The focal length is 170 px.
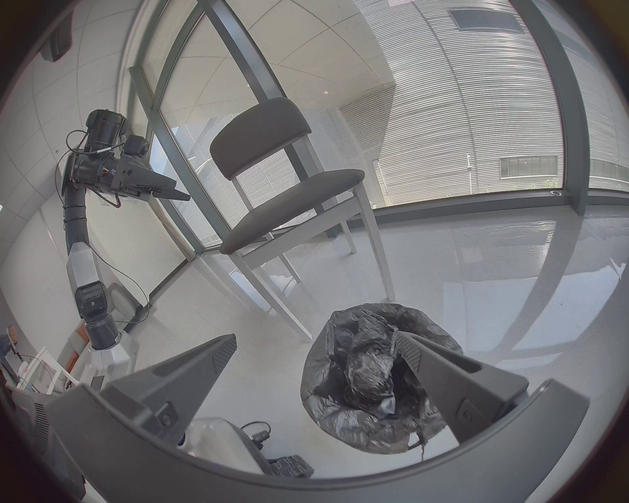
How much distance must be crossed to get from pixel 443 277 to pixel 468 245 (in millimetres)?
202

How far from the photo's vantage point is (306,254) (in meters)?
1.086

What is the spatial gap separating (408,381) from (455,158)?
36.33 inches

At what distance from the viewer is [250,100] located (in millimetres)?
713

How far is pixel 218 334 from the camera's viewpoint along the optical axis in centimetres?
81.7

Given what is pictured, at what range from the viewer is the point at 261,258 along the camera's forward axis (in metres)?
0.401

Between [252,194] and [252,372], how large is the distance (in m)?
1.282

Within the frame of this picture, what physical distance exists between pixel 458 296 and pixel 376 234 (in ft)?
1.135

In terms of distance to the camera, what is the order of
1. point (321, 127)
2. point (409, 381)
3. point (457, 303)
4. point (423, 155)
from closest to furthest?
point (409, 381)
point (457, 303)
point (423, 155)
point (321, 127)

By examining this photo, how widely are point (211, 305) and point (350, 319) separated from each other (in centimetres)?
120.3

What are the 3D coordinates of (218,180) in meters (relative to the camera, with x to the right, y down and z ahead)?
(-0.937, -0.687, 1.451)

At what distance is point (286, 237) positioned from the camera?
38.7 cm

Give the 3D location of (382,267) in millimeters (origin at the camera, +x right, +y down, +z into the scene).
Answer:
(201, 48, 477)

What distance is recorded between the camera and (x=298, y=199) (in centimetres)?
35.5

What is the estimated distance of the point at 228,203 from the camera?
1.603 metres

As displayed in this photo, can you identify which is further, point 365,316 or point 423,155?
point 423,155

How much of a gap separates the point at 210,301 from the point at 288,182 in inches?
42.10

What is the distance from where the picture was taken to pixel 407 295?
1.731ft

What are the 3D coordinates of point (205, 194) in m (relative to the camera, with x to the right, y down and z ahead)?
(-1.203, -0.631, 1.643)

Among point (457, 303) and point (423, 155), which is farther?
point (423, 155)

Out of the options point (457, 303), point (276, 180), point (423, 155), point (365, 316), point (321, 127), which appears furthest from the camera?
point (276, 180)

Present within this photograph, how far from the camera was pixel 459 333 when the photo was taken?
342 mm
